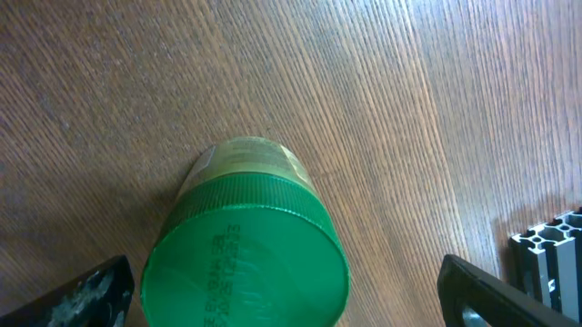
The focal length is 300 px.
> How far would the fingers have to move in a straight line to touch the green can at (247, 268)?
about 14 mm
